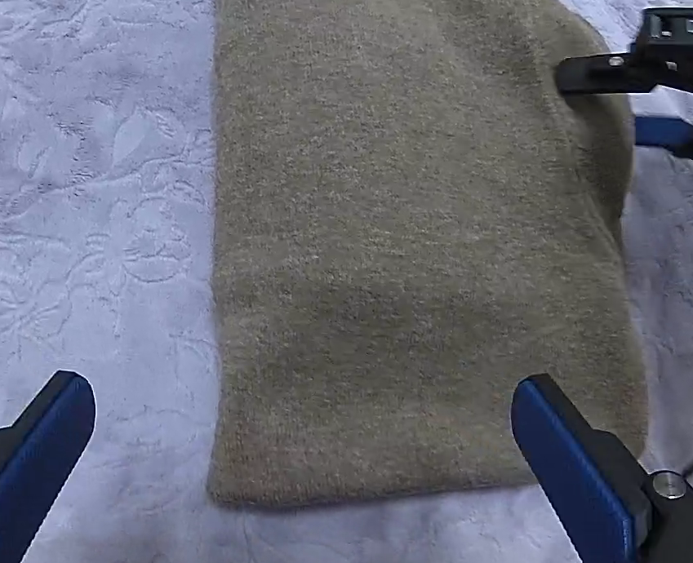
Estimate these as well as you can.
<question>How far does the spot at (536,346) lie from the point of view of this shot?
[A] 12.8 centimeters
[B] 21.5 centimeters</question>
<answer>B</answer>
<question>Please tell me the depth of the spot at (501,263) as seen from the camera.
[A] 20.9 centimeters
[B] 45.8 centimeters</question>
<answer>A</answer>
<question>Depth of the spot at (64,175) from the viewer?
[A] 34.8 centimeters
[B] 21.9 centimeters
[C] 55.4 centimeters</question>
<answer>B</answer>
